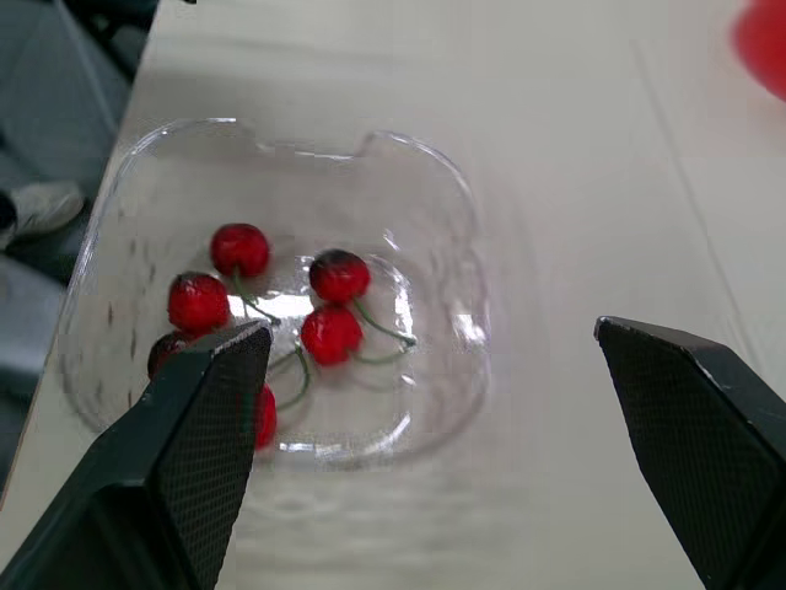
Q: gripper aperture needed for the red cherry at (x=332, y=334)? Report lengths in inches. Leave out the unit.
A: 1
